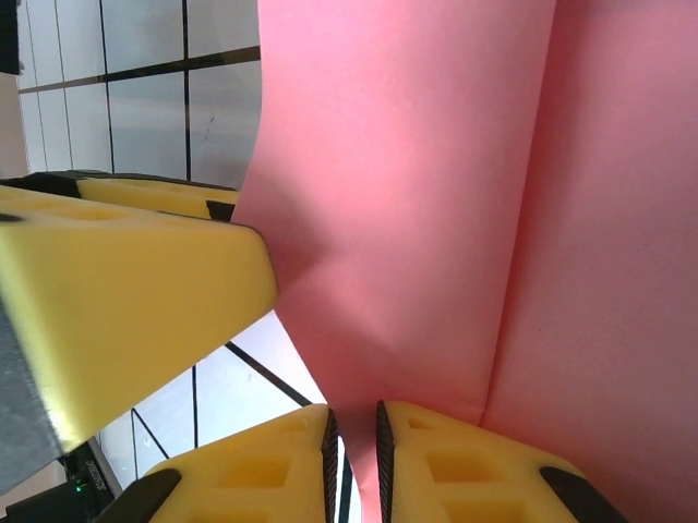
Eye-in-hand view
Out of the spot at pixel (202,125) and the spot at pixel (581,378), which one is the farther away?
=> The spot at pixel (202,125).
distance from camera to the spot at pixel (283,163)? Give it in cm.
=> 8.7 centimeters.
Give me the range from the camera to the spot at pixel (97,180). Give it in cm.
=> 11.1 centimeters.
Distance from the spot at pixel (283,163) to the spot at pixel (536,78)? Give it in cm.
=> 4.8 centimeters.
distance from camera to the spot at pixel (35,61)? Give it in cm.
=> 35.5 centimeters.
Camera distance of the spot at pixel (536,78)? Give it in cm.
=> 6.8 centimeters.
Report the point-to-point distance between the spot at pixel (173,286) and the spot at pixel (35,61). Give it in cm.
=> 40.8 centimeters.
